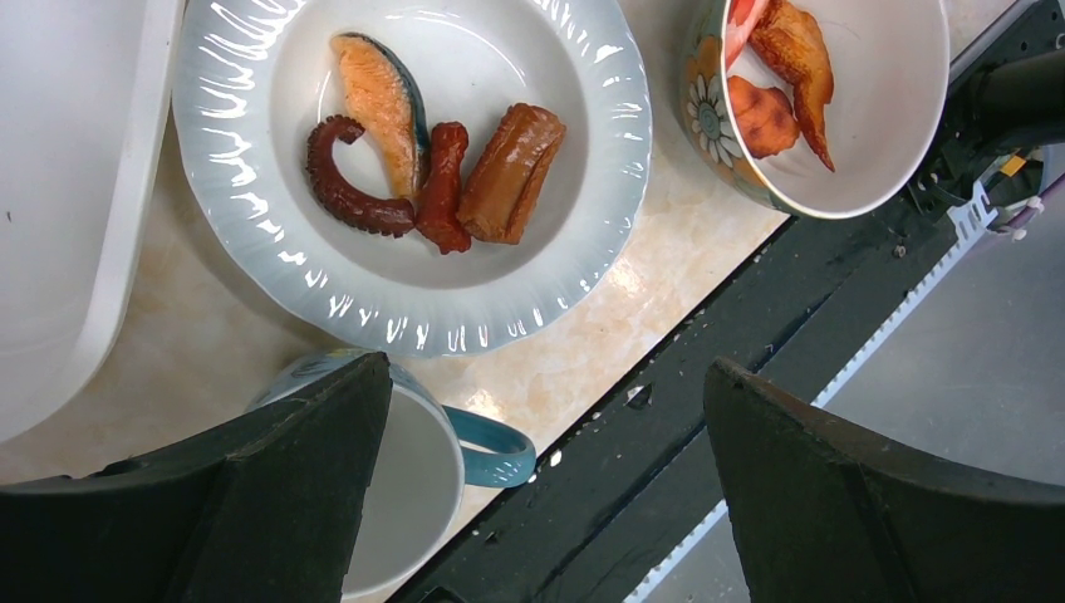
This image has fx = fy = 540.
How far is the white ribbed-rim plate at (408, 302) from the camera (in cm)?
24.0
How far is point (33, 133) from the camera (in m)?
0.221
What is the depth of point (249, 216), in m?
0.223
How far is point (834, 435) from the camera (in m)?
0.090
